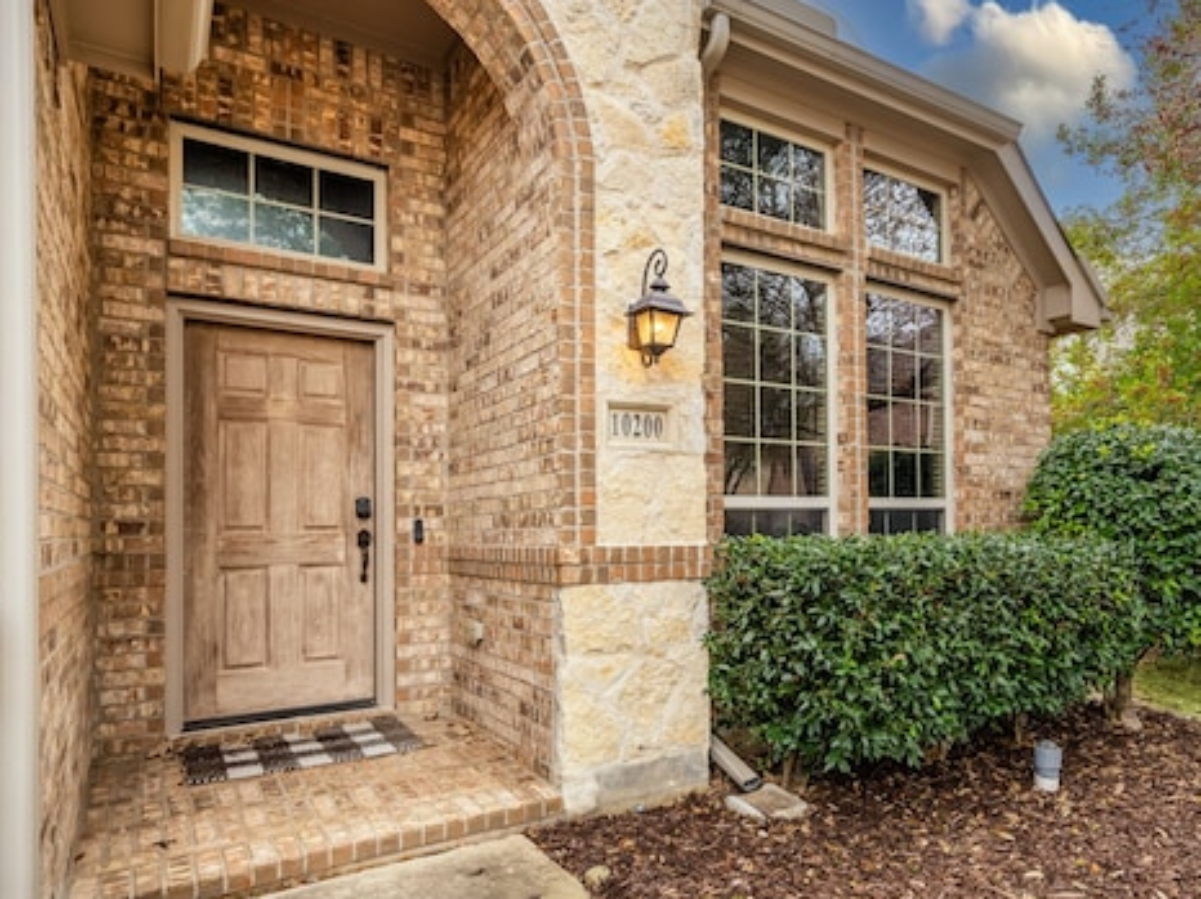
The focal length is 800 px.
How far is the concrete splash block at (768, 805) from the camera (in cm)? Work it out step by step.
Edges: (725, 804), (809, 804)
True size: about 35.1 cm
Size in pixels = 809 - 725 = 84 px
Depth = focal length * true size / size in pixels = 800 * 35.1 / 84 = 334.3 cm
